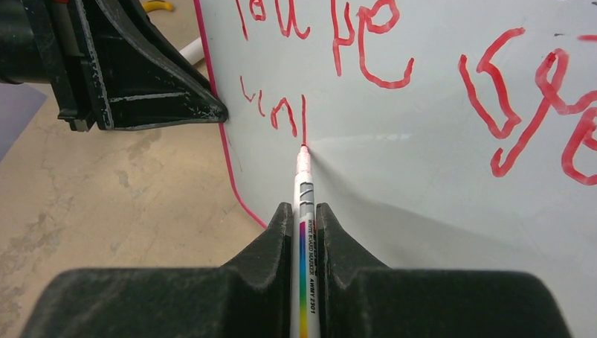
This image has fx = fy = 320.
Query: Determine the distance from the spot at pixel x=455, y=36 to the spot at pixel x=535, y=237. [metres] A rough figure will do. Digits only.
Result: 0.08
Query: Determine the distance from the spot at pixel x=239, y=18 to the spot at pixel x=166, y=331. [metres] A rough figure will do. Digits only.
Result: 0.19
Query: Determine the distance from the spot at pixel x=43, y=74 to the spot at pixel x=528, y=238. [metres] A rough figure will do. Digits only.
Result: 0.28
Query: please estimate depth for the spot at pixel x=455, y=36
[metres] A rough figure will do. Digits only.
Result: 0.10
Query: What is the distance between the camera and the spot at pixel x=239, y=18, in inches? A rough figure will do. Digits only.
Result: 7
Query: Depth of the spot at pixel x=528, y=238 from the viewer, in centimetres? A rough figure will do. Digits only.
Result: 11
